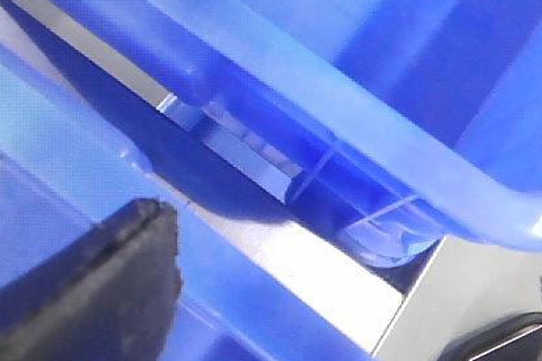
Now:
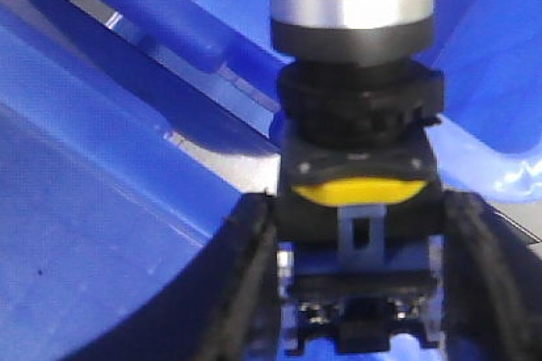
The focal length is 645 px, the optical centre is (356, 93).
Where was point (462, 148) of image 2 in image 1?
[469, 184]
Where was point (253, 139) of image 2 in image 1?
[268, 204]
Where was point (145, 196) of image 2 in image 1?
hidden
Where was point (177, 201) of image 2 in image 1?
hidden
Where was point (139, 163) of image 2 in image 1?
[103, 191]
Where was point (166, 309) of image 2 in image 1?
on the gripper
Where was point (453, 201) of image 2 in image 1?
on the gripper
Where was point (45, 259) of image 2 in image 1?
hidden
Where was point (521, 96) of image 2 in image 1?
out of view
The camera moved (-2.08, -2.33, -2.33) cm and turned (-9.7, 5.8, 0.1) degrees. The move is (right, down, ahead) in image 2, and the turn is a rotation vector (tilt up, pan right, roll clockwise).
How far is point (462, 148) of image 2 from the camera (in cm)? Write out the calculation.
Match in image 1: (469, 184)
Lens distortion: small
With the camera's turn undone = (469, 184) rotated by (9.7, -5.8, -0.1) degrees = (402, 74)
Parallax in y = 74 - 148 = -74 px
Pixels from centre = 74 - 93 = -19 px
Depth = (focal length × move down - pixels from centre × move ahead) / parallax = (645 × (-2.33) - (-19) × (-2.33)) / (-74) = (-1502.85 - 44.27) / (-74) = -1547.12 / (-74) = 20.9 cm
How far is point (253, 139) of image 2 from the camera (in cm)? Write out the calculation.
Match in image 1: (268, 204)
Lens distortion: small
With the camera's turn undone = (268, 204) rotated by (9.7, -5.8, -0.1) degrees = (202, 95)
Parallax in x = 202 - 253 = -51 px
Pixels from centre = 202 - 356 = -154 px
Depth = (focal length × move right - pixels from centre × move ahead) / parallax = (645 × (-2.08) - (-154) × (-2.33)) / (-51) = (-1341.6 - 358.82) / (-51) = -1700.42 / (-51) = 33.3 cm
